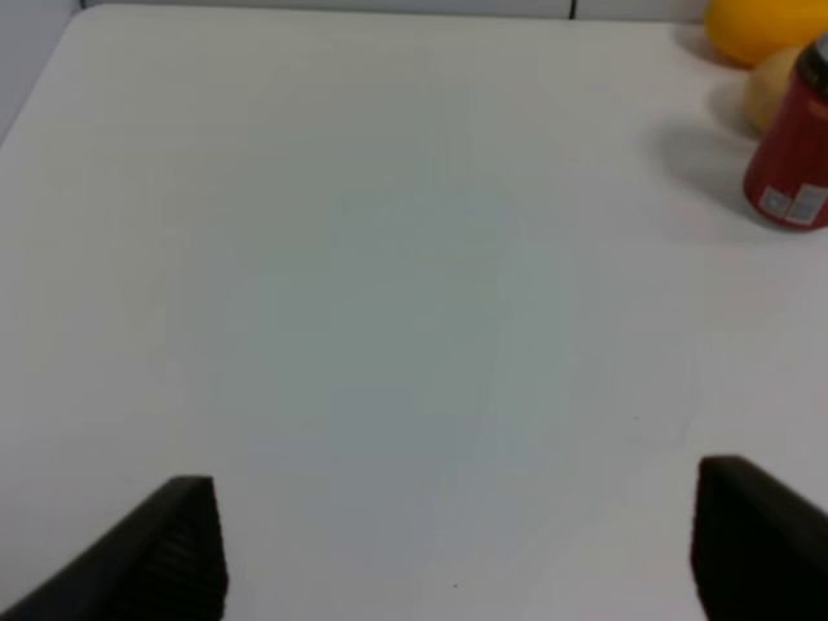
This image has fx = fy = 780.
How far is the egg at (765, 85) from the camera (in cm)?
54.0
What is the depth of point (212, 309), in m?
0.441
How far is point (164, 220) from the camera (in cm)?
48.7
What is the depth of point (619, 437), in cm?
39.3
